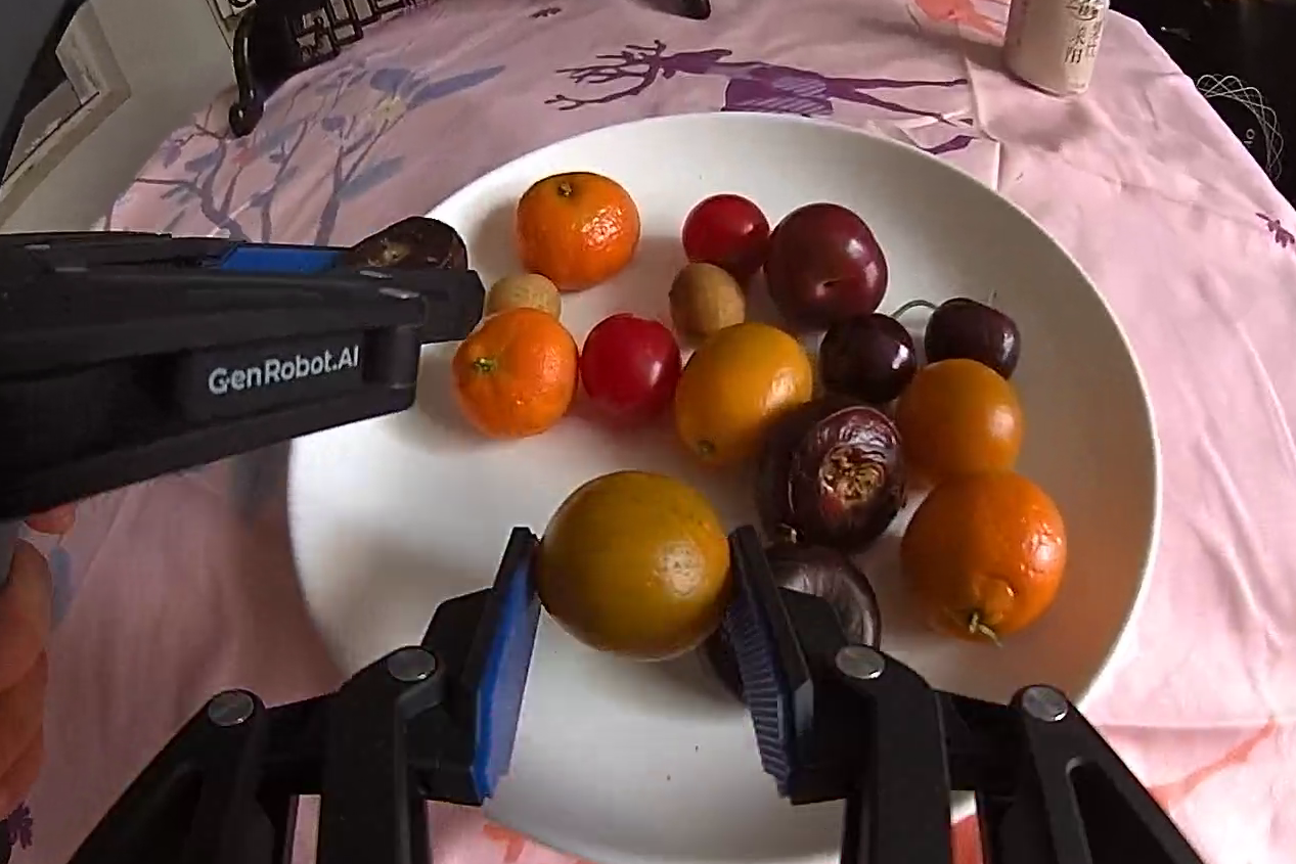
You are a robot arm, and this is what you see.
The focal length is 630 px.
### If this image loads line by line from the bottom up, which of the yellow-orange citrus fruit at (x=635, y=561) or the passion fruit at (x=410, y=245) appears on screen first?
the yellow-orange citrus fruit

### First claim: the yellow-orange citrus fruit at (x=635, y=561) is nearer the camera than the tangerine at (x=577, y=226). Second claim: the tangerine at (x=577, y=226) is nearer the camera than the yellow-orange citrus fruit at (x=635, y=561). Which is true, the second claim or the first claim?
the first claim

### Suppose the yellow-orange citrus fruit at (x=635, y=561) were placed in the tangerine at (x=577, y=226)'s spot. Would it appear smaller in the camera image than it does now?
yes

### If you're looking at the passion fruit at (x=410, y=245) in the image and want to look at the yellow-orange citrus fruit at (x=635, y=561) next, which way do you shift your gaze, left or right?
right

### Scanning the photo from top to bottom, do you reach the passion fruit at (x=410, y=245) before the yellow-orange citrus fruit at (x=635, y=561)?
yes

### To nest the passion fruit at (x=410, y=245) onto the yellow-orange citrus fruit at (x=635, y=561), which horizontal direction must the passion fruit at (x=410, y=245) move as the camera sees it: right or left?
right

